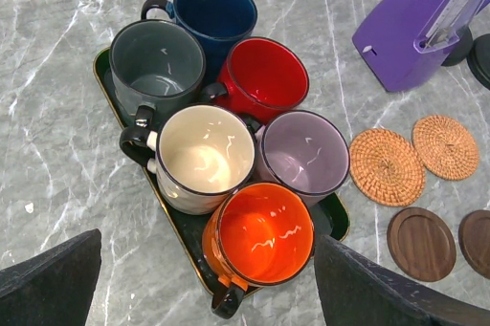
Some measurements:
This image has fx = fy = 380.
[request] With 11 cm more along my pointing direction, would I still be short of the dark brown coaster near x=419, y=238? (Y/N)
[reply] Y
[request] Am I, at my fingertips, closer than 40 cm to the orange cup? (Y/N)
[reply] Y
[request] How far would the fingers have to move in a straight line to touch the black tray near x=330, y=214? Round it.
[reply] 31 cm
[request] So is the dark brown coaster near x=419, y=238 left of the fingers, or right of them?
[reply] right
